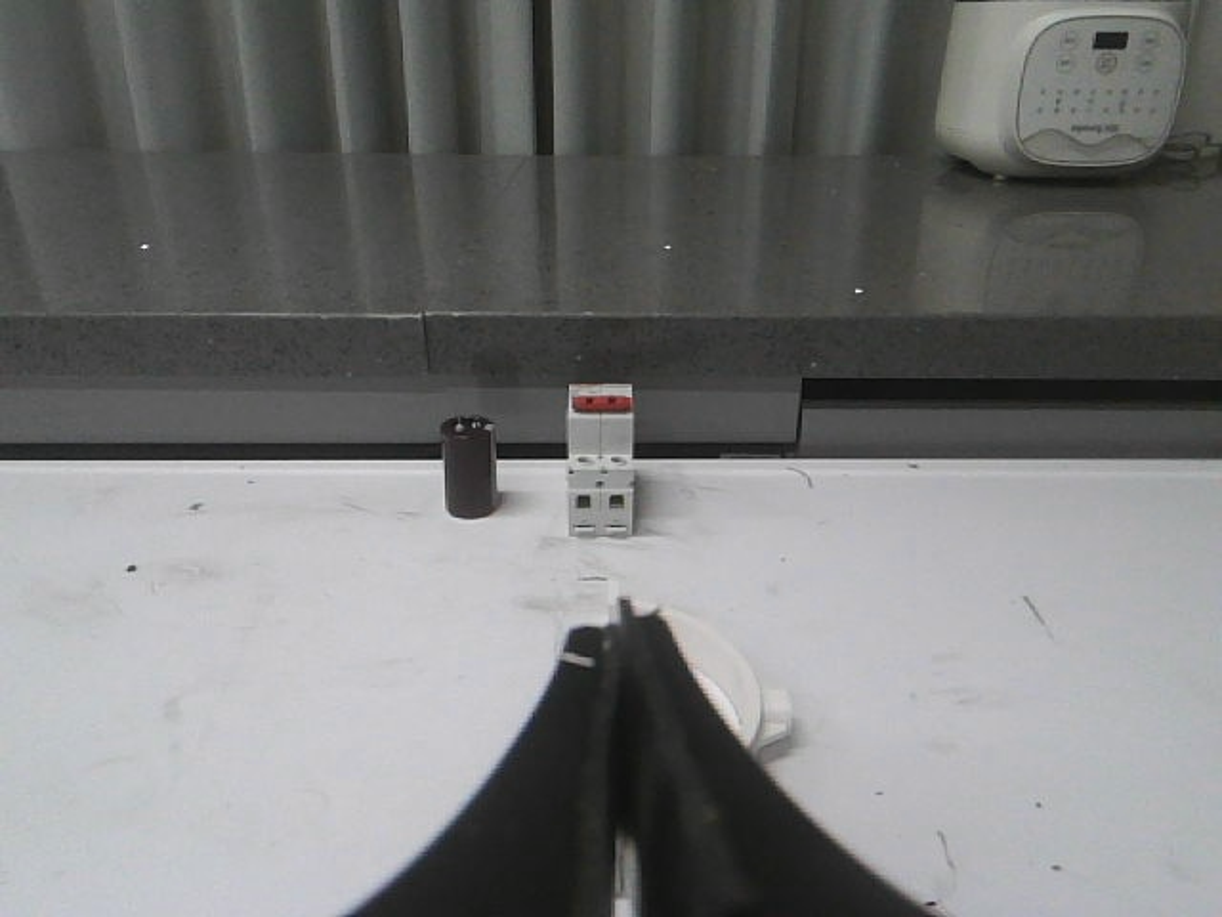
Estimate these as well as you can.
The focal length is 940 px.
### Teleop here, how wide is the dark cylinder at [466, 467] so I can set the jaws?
approximately 2.8 cm

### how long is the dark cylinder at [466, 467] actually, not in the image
approximately 5.7 cm

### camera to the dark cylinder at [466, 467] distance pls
approximately 51.5 cm

